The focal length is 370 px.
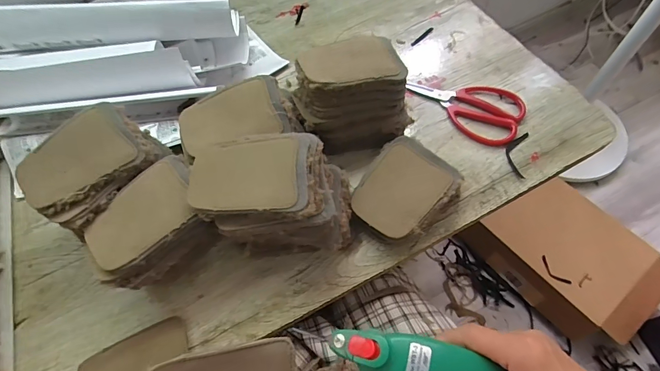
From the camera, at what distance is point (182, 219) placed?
383mm

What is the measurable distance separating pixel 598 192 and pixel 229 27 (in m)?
1.08

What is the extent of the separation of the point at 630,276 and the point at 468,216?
25.65 inches

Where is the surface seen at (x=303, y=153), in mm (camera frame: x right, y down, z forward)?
(-28, -34, 394)

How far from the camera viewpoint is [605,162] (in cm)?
104.9

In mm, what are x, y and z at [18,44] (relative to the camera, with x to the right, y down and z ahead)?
(-452, -204, 540)

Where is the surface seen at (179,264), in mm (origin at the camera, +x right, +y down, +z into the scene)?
(-182, 96, 450)

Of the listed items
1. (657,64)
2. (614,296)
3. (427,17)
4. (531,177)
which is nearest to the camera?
(531,177)

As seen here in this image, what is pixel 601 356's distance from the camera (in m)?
0.85

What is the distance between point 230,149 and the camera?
0.41 m

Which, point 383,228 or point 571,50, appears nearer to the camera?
point 383,228

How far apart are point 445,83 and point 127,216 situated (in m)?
0.47

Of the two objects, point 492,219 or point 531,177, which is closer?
point 531,177

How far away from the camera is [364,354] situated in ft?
0.90

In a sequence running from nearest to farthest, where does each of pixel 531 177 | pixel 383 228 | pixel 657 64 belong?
pixel 383 228, pixel 531 177, pixel 657 64

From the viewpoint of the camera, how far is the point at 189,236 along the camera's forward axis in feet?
1.28

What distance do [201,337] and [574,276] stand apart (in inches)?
32.22

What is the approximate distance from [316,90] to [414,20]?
0.33m

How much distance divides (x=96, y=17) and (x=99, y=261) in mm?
380

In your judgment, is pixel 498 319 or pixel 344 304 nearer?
pixel 344 304

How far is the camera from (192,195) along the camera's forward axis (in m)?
0.39

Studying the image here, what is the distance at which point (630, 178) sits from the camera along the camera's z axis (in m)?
1.08

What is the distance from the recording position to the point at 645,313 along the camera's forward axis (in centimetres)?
82.7
